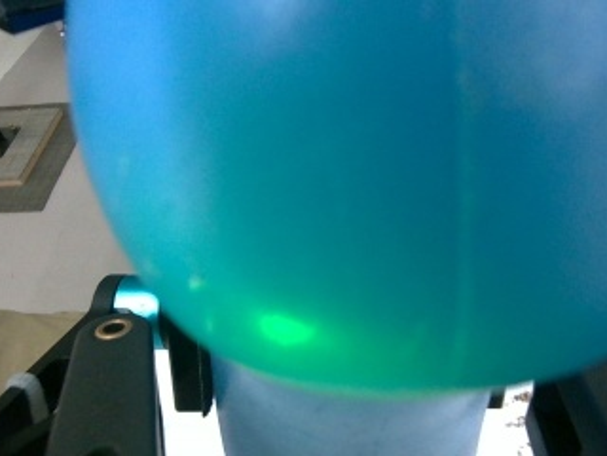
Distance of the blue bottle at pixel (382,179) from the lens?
5 centimetres.
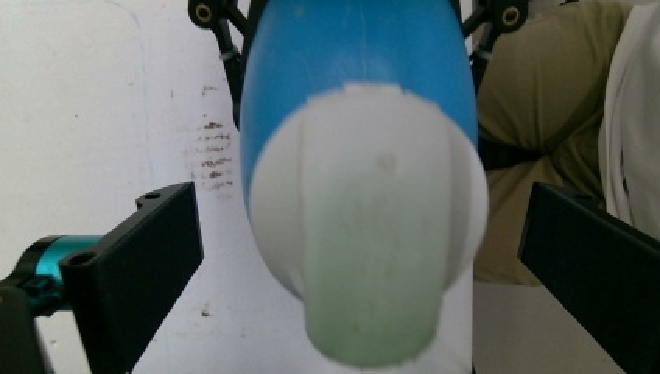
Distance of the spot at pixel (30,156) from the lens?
32 centimetres.
